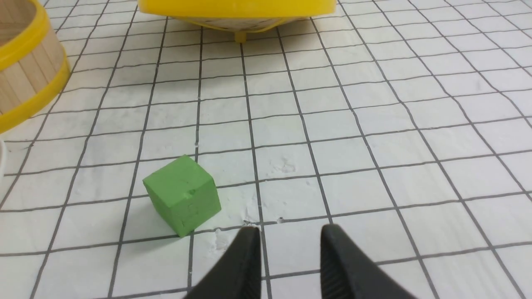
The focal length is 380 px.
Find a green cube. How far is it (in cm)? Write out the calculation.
Location: (180, 186)
Edges: (165, 166), (203, 222)
Size in pixels = √((203 - 165)² + (222 - 166)²) = 68 px
Actual size ≈ 4.6 cm
Distance = focal length · actual size / size in pixels = 380 · 4.6 / 68 = 25.7 cm
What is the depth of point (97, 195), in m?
0.287
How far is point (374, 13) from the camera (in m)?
0.488
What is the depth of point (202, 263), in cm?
24.0
